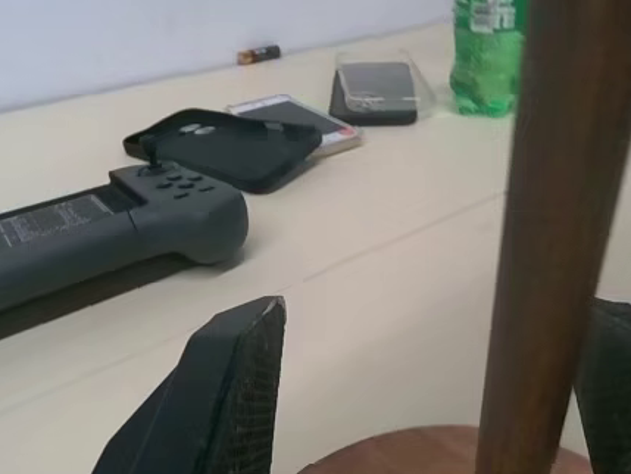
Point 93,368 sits 24.3 cm from the camera.
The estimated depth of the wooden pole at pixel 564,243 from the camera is 6.3 cm.
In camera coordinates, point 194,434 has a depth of 6.4 cm.
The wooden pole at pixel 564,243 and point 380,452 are 12.7 cm apart.
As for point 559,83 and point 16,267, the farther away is point 16,267.
